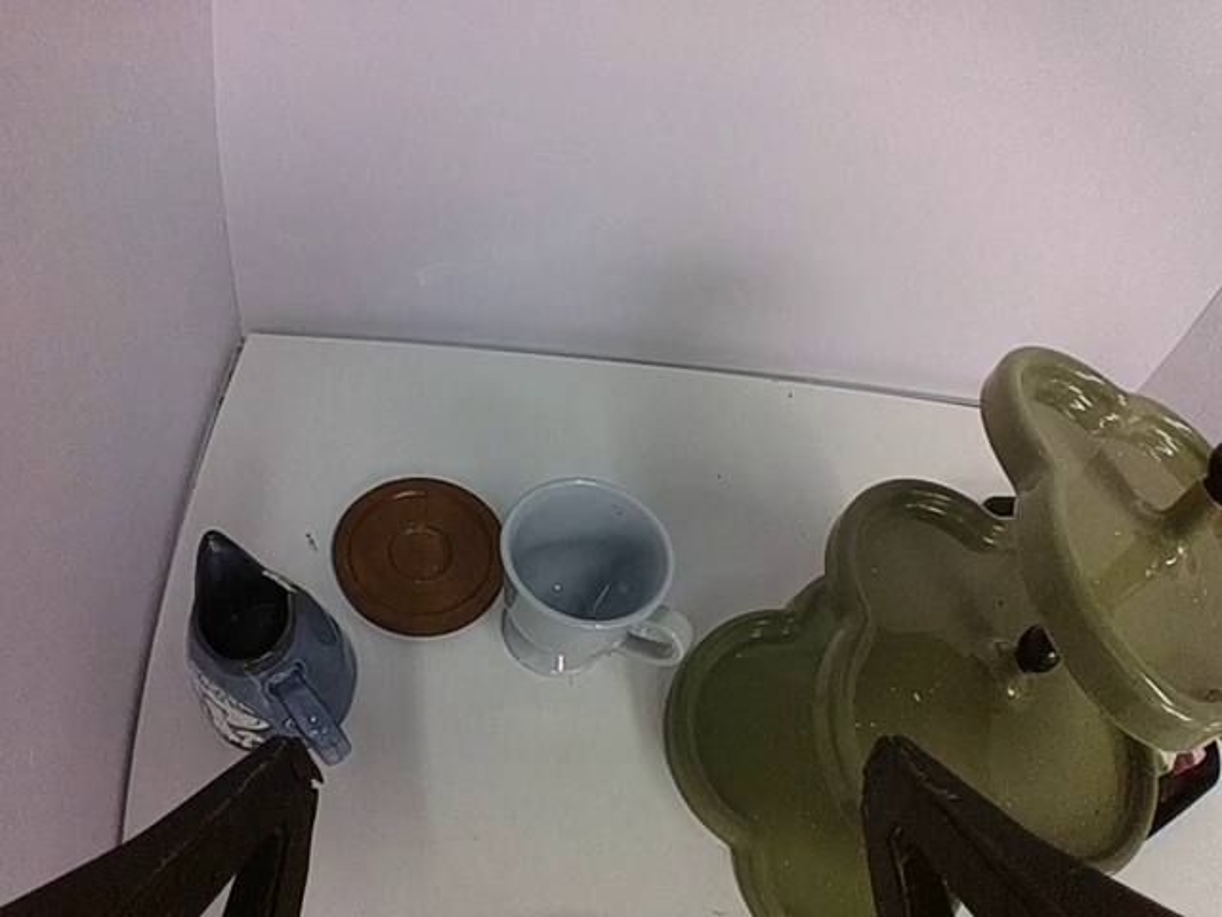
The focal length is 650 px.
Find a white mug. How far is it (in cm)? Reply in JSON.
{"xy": [583, 574], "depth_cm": 36.9}
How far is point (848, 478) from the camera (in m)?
0.53
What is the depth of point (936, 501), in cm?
32.9
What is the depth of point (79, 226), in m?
0.22
